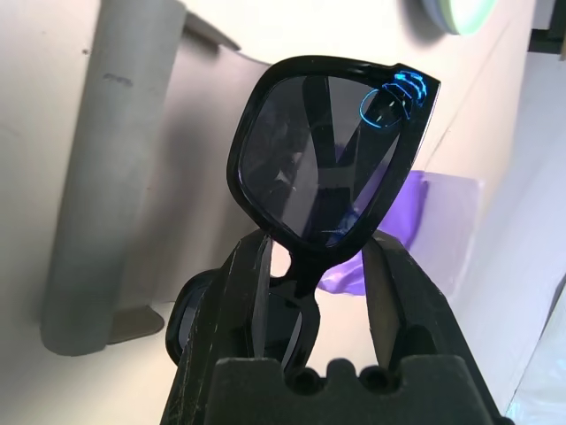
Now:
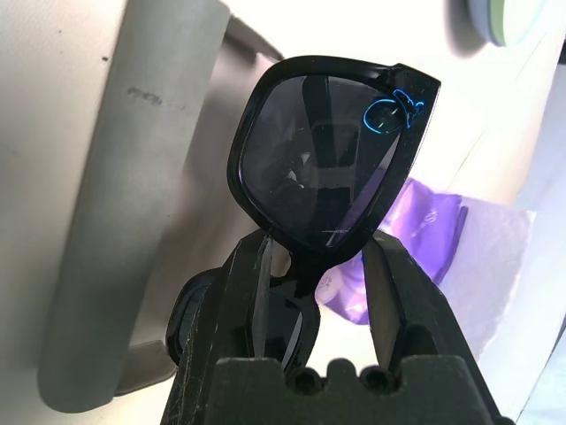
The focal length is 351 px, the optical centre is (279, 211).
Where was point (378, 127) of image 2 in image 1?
moved
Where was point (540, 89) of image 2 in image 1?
[512, 76]
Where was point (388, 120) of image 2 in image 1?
moved
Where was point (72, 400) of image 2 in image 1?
[70, 345]
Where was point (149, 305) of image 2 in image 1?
[136, 272]
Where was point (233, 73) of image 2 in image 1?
[198, 62]
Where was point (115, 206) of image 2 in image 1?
[99, 174]
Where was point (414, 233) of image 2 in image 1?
hidden
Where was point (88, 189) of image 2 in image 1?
[76, 163]
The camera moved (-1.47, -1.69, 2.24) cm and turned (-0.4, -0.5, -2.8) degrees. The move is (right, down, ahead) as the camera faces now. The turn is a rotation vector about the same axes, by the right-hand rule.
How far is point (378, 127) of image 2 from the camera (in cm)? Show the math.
In image 1: it moved, so can't triangulate
Depth: about 10.1 cm
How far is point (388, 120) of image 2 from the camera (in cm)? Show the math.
In image 1: it moved, so can't triangulate
Depth: about 10.0 cm
